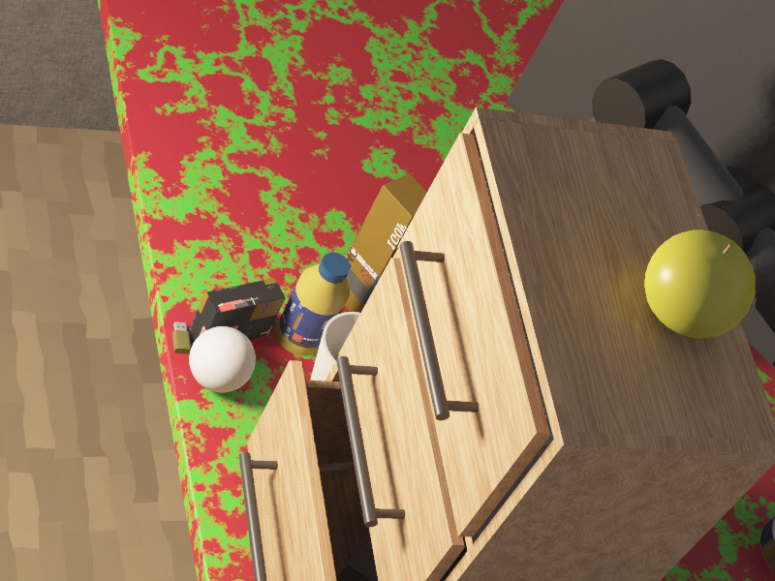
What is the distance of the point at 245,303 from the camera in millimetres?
1673

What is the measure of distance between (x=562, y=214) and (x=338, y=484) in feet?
1.60

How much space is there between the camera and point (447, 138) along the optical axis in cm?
202.7

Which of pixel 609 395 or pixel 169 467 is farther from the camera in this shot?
pixel 169 467

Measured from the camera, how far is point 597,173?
4.307 feet

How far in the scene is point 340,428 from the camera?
5.331 feet

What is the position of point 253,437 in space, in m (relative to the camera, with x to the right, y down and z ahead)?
(-0.132, 0.144, 1.620)

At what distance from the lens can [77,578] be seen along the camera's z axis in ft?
8.38

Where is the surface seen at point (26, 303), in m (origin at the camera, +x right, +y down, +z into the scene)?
(-0.621, 0.022, 2.835)

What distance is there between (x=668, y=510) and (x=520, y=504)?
12.5 centimetres

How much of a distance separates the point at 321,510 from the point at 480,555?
0.761 ft

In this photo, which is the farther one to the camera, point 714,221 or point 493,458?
point 714,221

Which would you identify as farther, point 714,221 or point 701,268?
point 714,221

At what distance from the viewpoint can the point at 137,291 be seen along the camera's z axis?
115.39 inches

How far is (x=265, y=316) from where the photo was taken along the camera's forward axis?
1.71m

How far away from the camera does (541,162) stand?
1.30m

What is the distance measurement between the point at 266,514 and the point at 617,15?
650 millimetres
